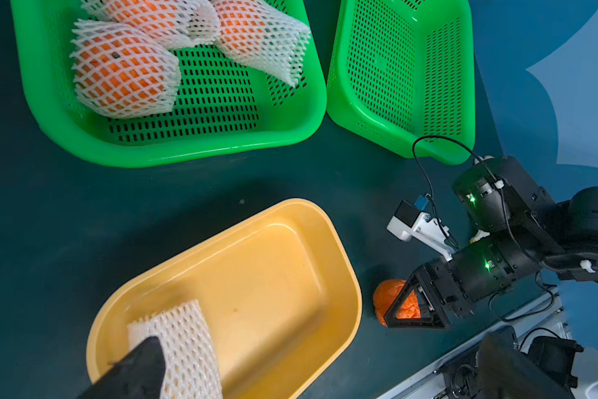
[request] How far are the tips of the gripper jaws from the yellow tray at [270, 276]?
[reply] 29.6 cm
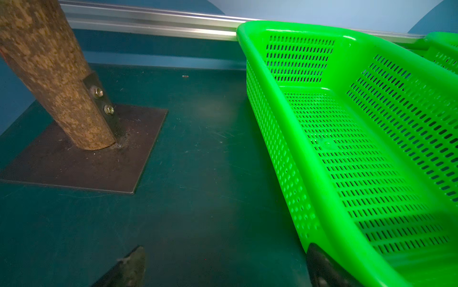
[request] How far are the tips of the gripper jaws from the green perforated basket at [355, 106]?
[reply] 34.8 cm
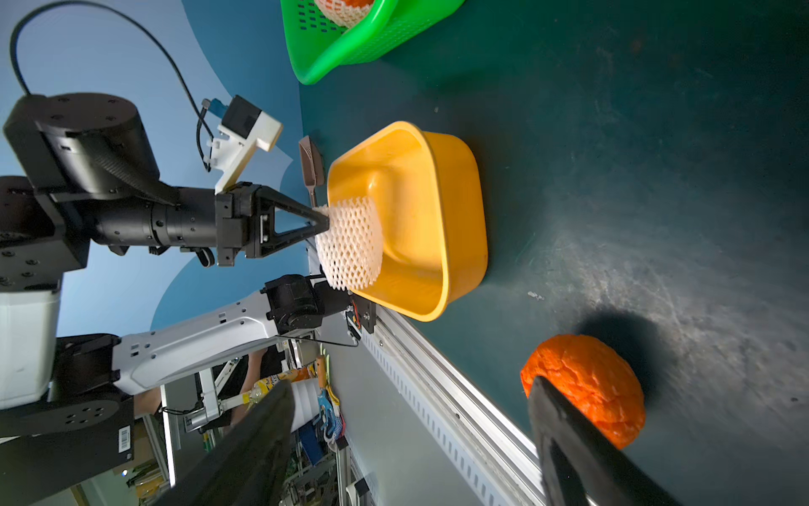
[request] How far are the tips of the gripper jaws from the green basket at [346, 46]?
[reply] 23.5 cm
